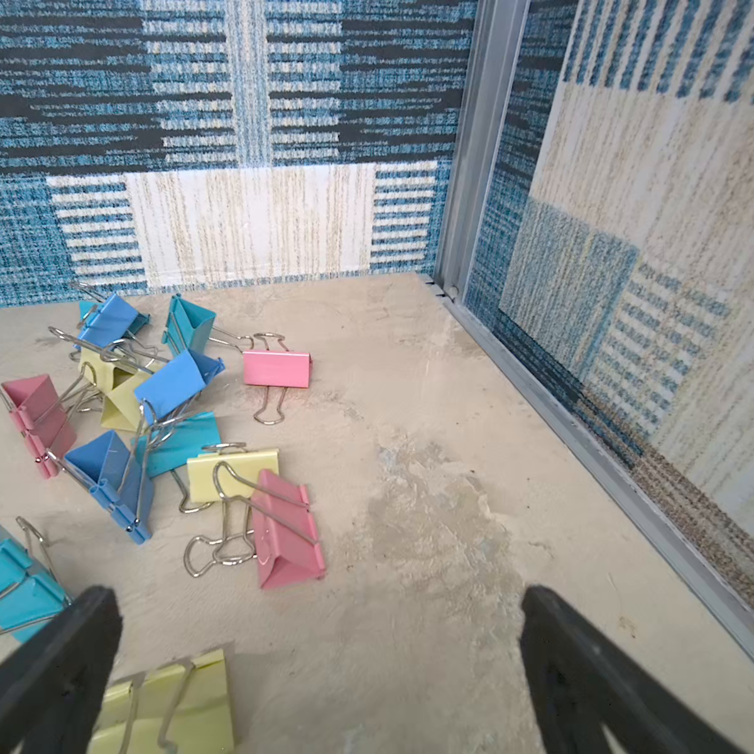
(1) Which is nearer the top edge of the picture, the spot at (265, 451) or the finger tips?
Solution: The spot at (265, 451) is nearer the top of the picture than the finger tips.
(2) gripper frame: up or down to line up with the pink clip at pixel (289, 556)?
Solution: To aim directly at the pink clip at pixel (289, 556), the end effector must shift, in its own frame, down.
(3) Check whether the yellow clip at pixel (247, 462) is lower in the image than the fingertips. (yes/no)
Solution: No.
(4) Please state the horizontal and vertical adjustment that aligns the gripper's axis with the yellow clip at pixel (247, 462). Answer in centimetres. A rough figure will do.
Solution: Move 4 centimetres to the left and 6 centimetres down.
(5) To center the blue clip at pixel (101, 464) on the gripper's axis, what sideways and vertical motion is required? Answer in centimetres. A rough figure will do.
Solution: To line the gripper up with the blue clip at pixel (101, 464) in its own frame, it should move 11 centimetres to the left and 5 centimetres down.
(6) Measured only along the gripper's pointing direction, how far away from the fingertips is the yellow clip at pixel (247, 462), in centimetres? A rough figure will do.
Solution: I'd say 13 centimetres.
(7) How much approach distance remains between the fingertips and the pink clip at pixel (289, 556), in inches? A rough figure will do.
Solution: The pink clip at pixel (289, 556): 3 inches.
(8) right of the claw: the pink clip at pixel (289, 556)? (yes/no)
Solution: No.
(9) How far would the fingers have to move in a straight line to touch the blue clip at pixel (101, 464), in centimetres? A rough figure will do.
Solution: approx 17 centimetres
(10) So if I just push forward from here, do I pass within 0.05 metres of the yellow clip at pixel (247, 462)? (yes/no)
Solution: No.
